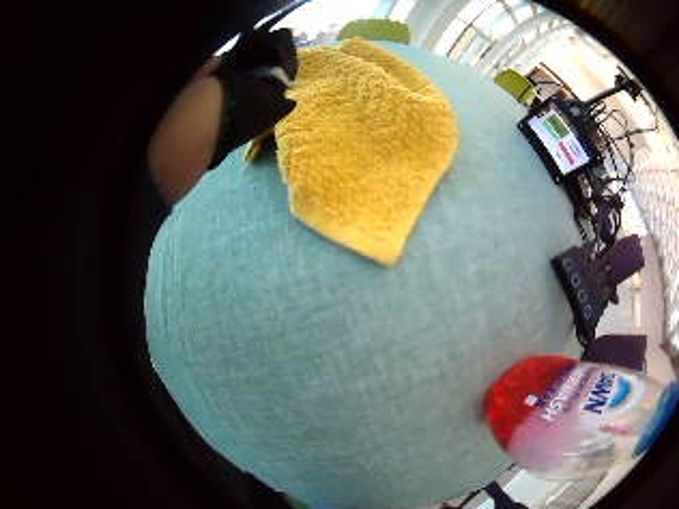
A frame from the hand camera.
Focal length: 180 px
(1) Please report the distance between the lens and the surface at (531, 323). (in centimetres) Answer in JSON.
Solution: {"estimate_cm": 7.0}
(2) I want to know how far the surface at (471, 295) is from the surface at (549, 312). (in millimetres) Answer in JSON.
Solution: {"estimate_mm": 96}
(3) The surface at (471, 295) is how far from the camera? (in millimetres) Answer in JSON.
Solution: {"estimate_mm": 88}
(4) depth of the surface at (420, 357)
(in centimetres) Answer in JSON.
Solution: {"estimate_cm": 8.4}
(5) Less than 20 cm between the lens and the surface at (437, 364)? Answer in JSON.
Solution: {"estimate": true}
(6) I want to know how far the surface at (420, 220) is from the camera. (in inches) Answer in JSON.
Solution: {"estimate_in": 4.0}
